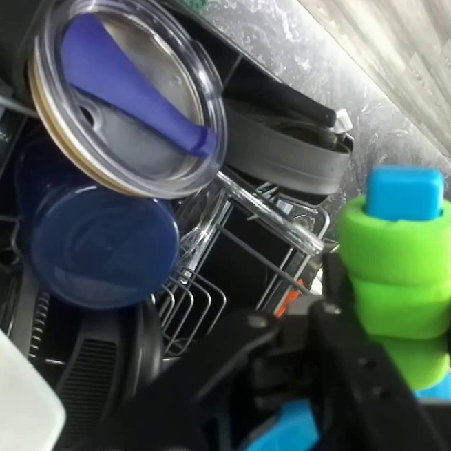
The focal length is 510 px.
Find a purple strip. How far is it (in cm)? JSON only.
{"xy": [136, 90], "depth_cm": 20.1}
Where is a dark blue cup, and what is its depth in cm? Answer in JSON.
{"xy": [103, 247], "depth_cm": 21.0}
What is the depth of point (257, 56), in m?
0.494
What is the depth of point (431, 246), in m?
0.139
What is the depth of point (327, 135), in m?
0.261
